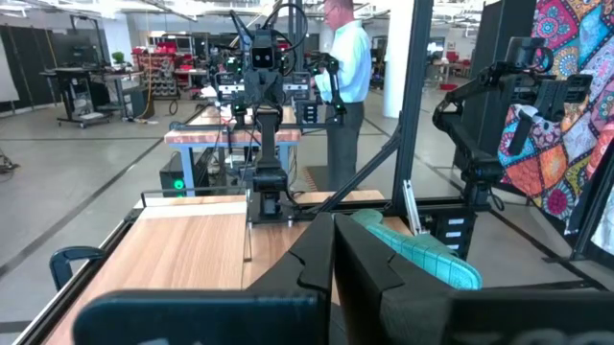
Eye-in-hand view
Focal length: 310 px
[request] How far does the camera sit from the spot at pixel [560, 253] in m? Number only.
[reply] 2.10
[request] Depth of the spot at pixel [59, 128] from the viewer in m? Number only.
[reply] 4.92
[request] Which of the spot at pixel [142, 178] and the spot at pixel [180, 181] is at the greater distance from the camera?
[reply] spot at pixel [142, 178]
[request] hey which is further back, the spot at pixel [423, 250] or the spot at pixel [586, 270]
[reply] spot at pixel [586, 270]
